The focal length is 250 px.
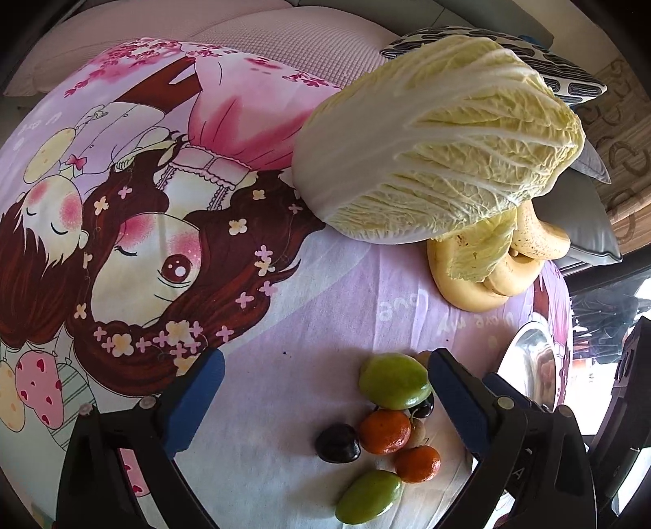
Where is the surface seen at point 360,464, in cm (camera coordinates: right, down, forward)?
(2.8, 14.1, 15.1)

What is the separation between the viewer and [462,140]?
0.072 metres

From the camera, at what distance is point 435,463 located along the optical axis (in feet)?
0.473

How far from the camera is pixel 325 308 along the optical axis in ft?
0.558

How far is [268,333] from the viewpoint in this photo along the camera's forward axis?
0.502ft

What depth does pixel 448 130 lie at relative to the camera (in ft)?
0.237

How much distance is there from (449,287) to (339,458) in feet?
0.527

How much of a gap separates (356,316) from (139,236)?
0.165m

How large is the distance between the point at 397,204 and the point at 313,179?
52 mm

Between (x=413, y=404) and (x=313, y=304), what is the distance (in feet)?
0.327

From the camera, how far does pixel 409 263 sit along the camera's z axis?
0.204 meters

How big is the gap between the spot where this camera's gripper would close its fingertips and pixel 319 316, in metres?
0.038

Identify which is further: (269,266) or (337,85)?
(337,85)

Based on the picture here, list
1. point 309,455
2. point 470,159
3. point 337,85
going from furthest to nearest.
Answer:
1. point 337,85
2. point 309,455
3. point 470,159

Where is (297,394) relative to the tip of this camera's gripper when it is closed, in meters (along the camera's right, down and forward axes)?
(-0.017, 0.040, 0.019)

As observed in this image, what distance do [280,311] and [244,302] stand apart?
24 mm

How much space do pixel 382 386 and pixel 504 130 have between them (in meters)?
0.152

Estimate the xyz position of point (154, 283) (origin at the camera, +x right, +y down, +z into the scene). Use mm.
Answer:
(-109, 2, 134)

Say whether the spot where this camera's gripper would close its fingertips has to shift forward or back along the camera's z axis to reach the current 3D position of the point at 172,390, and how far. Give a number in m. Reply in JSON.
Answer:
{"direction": "back", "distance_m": 0.060}

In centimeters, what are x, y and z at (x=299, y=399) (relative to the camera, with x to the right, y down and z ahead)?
(-1.6, 7.8, 14.9)

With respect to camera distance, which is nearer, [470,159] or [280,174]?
[470,159]

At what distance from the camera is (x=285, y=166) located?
192mm

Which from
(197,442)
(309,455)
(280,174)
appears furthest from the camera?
(280,174)

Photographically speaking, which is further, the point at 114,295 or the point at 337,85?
the point at 337,85

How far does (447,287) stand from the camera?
0.644 ft

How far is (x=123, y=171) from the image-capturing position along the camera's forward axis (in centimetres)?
13.0

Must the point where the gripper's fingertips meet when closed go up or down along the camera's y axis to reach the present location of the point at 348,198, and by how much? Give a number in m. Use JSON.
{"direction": "up", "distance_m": 0.078}
